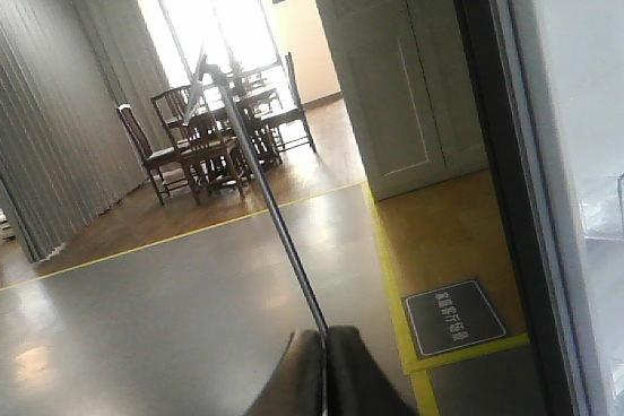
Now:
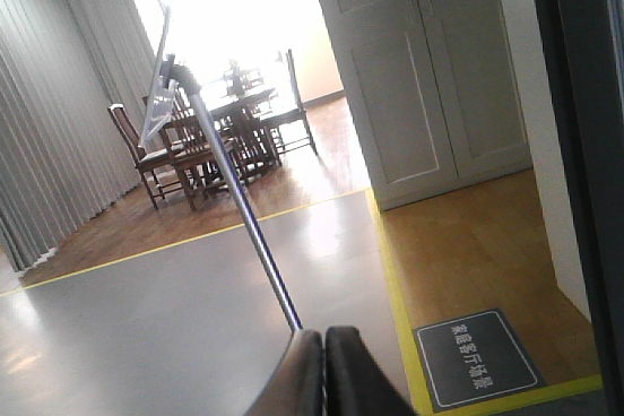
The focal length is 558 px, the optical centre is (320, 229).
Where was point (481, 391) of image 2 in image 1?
[458, 342]
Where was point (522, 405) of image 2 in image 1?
[492, 351]
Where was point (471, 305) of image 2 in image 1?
[453, 277]
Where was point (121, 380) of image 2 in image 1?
[141, 349]
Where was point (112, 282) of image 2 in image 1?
[125, 269]
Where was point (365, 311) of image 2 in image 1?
[360, 286]
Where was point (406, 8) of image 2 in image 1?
[397, 14]
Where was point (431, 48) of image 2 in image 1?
[420, 50]
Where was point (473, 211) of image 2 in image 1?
[458, 199]
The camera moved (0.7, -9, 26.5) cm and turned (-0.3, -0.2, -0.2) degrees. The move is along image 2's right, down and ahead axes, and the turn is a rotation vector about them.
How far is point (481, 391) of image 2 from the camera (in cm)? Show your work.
In image 1: (458, 342)
Lens distortion: small
Corrected for the turn = (458, 342) rotated by (0.3, 0.2, 0.2) degrees = (460, 340)
Parallax in y = 340 − 391 = -51 px
Pixels from centre = 340 − 229 = 111 px
Depth = (focal length × move down − pixels from centre × move ahead) / parallax = (558 × (-9) − 111 × 26.5) / (-51) = (-5022 − 2941.5) / (-51) = -7963.5 / (-51) = 156.1 cm
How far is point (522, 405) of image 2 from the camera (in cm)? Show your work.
In image 1: (492, 351)
Lens distortion: small
Corrected for the turn = (492, 351) rotated by (0.3, 0.2, 0.2) degrees = (494, 349)
Parallax in y = 349 − 405 = -56 px
Pixels from centre = 349 − 229 = 120 px
Depth = (focal length × move down − pixels from centre × move ahead) / parallax = (558 × (-9) − 120 × 26.5) / (-56) = (-5022 − 3180) / (-56) = -8202 / (-56) = 146.5 cm
